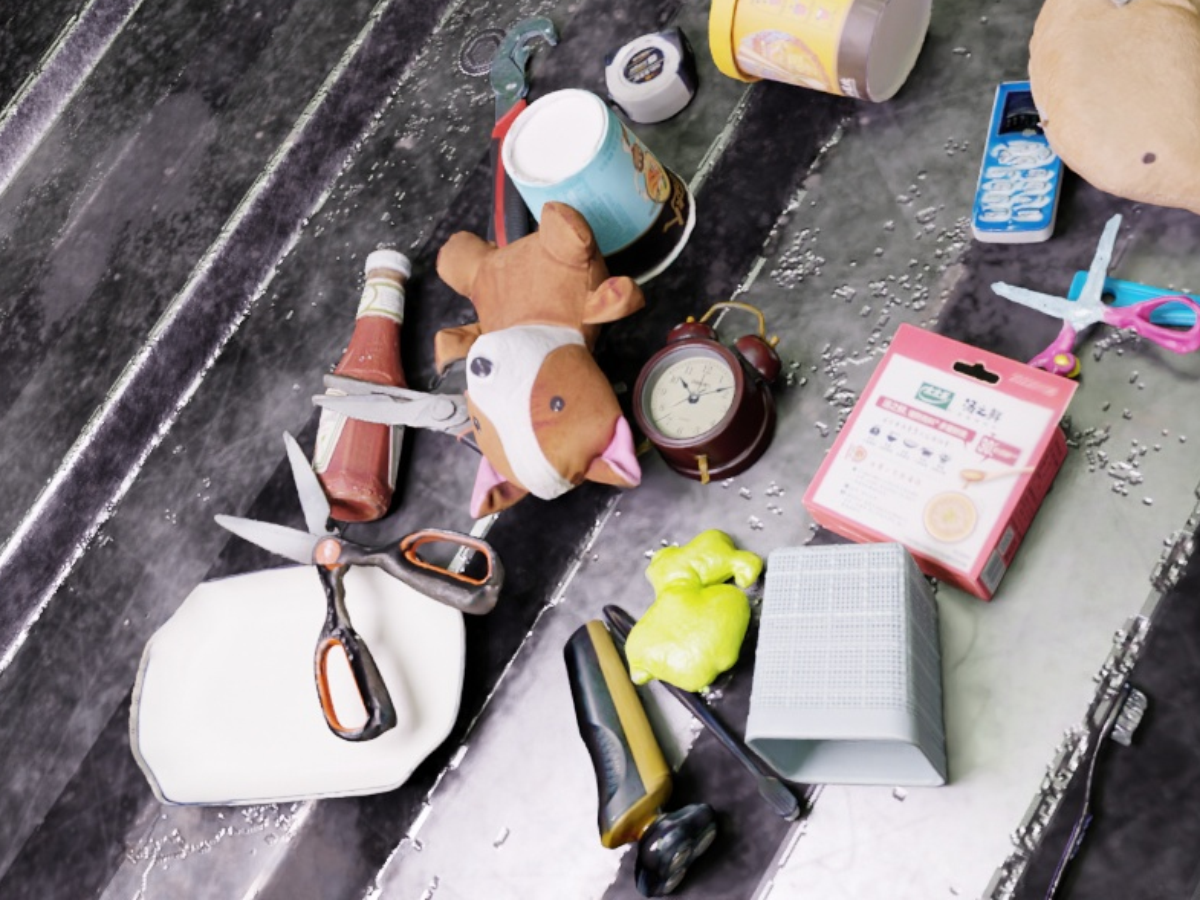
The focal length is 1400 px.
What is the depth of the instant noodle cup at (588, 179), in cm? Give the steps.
Edge pixels: (522, 109), (669, 266)
Physical size parallel to the image plane ~ 15.0 cm
Size in the image = sqrt((669 - 522)**2 + (266 - 109)**2) = 215 px
Depth = focal length * physical size / size in the image = 1400 * 15.0 / 215 = 97.7 cm
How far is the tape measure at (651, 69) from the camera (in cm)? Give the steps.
Edge pixels: (651, 32), (651, 124)
Physical size parallel to the image plane ~ 6.9 cm
Size in the image = 124 - 32 = 92 px
Depth = focal length * physical size / size in the image = 1400 * 6.9 / 92 = 105.0 cm
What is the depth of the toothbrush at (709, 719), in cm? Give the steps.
Edge pixels: (604, 607), (799, 817)
Physical size parallel to the image plane ~ 16.9 cm
Size in the image = sqrt((799 - 604)**2 + (817 - 607)**2) = 287 px
Depth = focal length * physical size / size in the image = 1400 * 16.9 / 287 = 82.4 cm
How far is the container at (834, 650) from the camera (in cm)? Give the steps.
Edge pixels: (854, 543), (854, 785)
Physical size parallel to the image plane ~ 13.1 cm
Size in the image = 785 - 543 = 242 px
Depth = focal length * physical size / size in the image = 1400 * 13.1 / 242 = 75.8 cm
